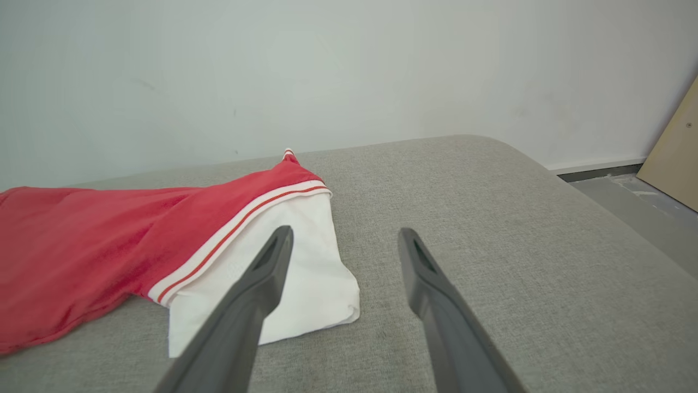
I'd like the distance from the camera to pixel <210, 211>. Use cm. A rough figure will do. 21 cm.
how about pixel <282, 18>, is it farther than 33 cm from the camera Yes.
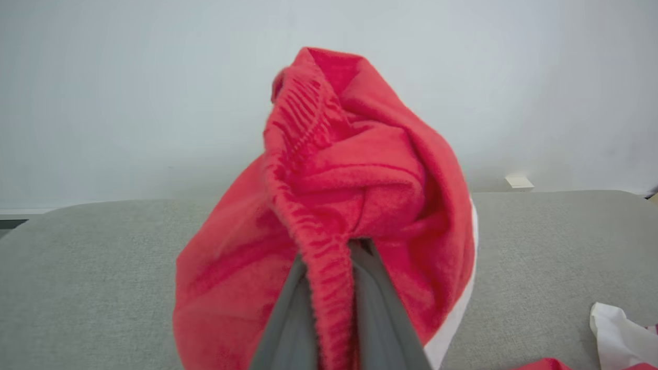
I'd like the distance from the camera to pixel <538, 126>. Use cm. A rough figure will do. 58 cm.
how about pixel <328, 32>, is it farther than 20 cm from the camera Yes.
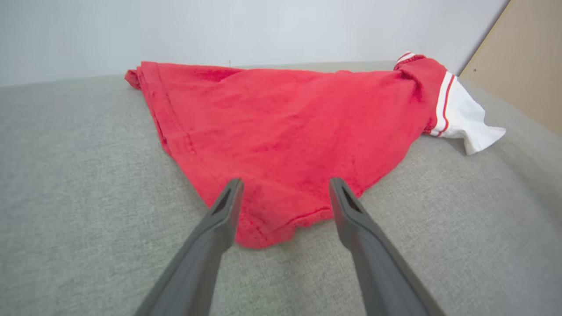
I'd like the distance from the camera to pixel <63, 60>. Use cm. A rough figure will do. 41 cm.
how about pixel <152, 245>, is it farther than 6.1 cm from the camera Yes.
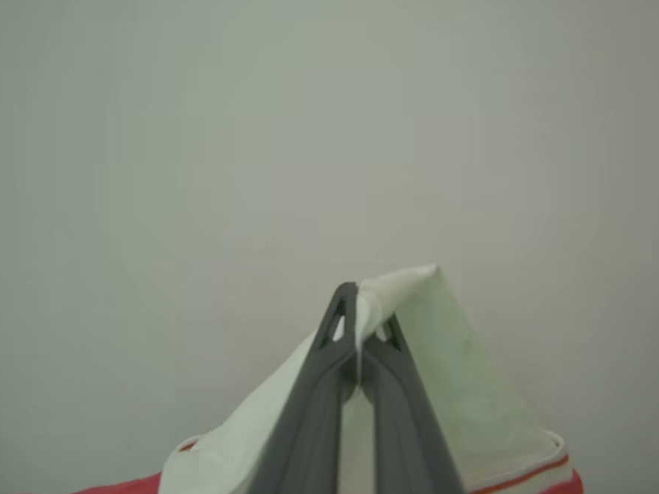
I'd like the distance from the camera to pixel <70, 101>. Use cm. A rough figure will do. 48 cm.
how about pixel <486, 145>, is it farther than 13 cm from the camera Yes.
